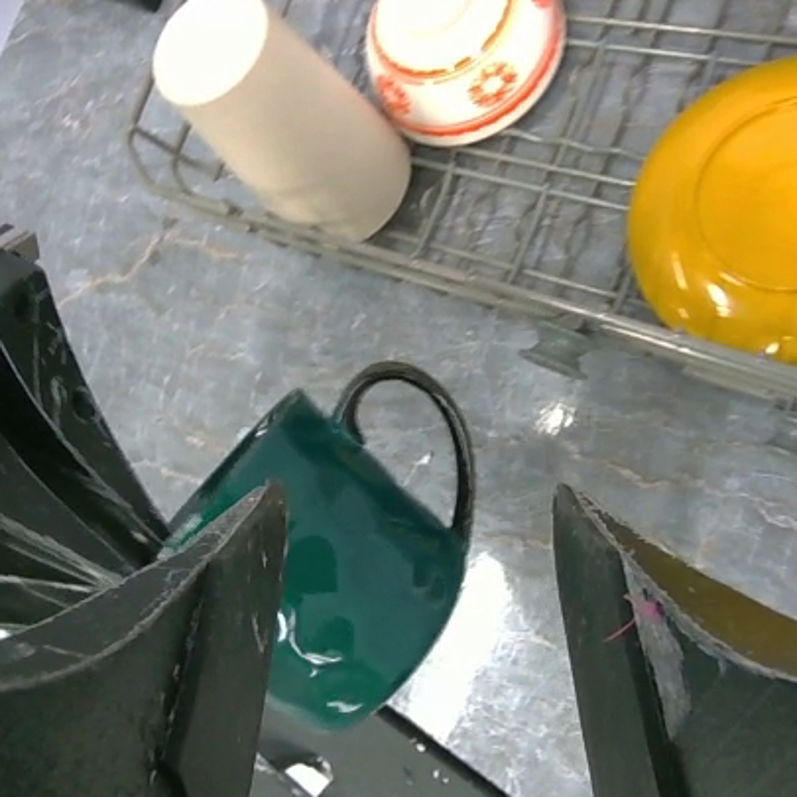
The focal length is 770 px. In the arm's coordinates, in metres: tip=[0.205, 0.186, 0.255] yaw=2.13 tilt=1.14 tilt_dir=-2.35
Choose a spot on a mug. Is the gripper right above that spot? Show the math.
Mug: at (374, 563)
Spot straight below the gripper: (655, 540)
Error right in the picture ≈ -0.054 m
Error up in the picture ≈ -0.010 m
Picture right, in the arm's axes = (cos(yaw), sin(yaw)) = (cos(2.13), sin(2.13)) = (-0.531, 0.848)
Picture up, in the arm's axes = (-sin(yaw), cos(yaw)) = (-0.848, -0.531)
Move = error right · picture right + error up · picture up = -0.054 · (-0.531, 0.848) + (-0.010) · (-0.848, -0.531) = (0.037, -0.040) m
New position = tip + move = (0.205, 0.186) + (0.037, -0.040) = (0.242, 0.146) m
Distance to move = √(0.037² + (-0.040)²) = 0.054 m
Lined up (within 0.02 m)? 0.054 ≥ 0.02, so no
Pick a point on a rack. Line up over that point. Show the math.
Rack: at (508, 223)
Spot straight below the gripper: (655, 540)
Error right in the picture ≈ -0.066 m
Error up in the picture ≈ 0.172 m
Picture right, in the arm's axes = (cos(yaw), sin(yaw)) = (cos(2.13), sin(2.13)) = (-0.531, 0.848)
Picture up, in the arm's axes = (-sin(yaw), cos(yaw)) = (-0.848, -0.531)
Move = error right · picture right + error up · picture up = -0.066 · (-0.531, 0.848) + 0.172 · (-0.848, -0.531) = (-0.111, -0.147) m
New position = tip + move = (0.205, 0.186) + (-0.111, -0.147) = (0.094, 0.039) m
Distance to move = √((-0.111)² + (-0.147)²) = 0.184 m
Lined up before the move (within 0.02 m)? 0.184 ≥ 0.02, so no
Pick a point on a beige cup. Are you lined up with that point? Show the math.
Beige cup: at (272, 109)
Spot straight below the gripper: (655, 540)
Error right in the picture ≈ -0.130 m
Error up in the picture ≈ 0.190 m
Picture right, in the arm's axes = (cos(yaw), sin(yaw)) = (cos(2.13), sin(2.13)) = (-0.531, 0.848)
Picture up, in the arm's axes = (-sin(yaw), cos(yaw)) = (-0.848, -0.531)
Move = error right · picture right + error up · picture up = -0.130 · (-0.531, 0.848) + 0.190 · (-0.848, -0.531) = (-0.092, -0.211) m
New position = tip + move = (0.205, 0.186) + (-0.092, -0.211) = (0.113, -0.025) m
Distance to move = √((-0.092)² + (-0.211)²) = 0.230 m
Lined up (within 0.02 m)? 0.230 ≥ 0.02, so no
